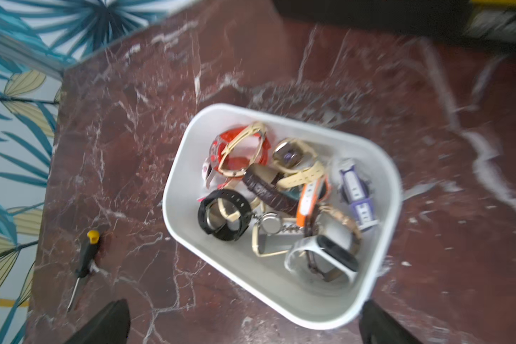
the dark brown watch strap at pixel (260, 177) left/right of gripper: Right
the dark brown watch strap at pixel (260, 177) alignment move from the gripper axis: 2.2 centimeters right / 3.3 centimeters down
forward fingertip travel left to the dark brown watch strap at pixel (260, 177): 17.8 centimeters
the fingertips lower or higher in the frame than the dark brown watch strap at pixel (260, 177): Lower
